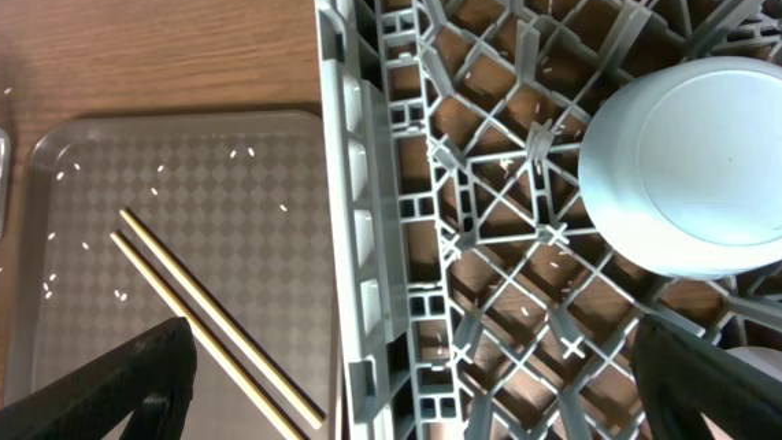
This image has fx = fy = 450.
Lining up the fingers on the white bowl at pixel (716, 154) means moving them 135 millimeters right and 4 millimeters up.
